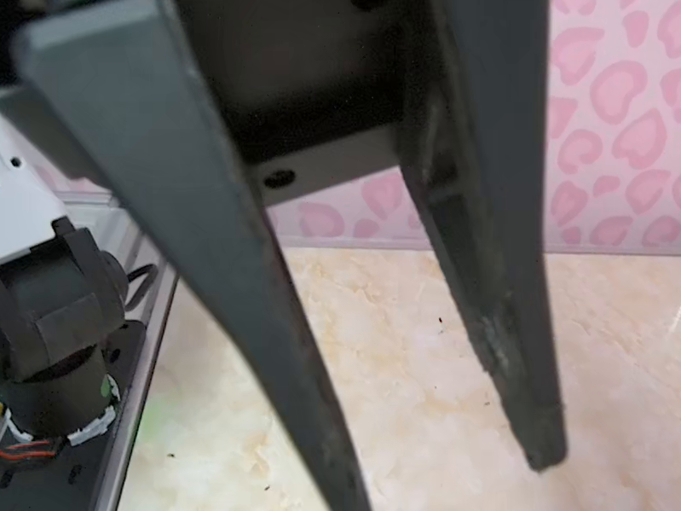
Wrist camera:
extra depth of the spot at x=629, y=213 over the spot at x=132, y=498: 34 centimetres
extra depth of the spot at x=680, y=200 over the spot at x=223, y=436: 28 centimetres
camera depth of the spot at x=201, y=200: 8 centimetres
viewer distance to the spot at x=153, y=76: 8 centimetres
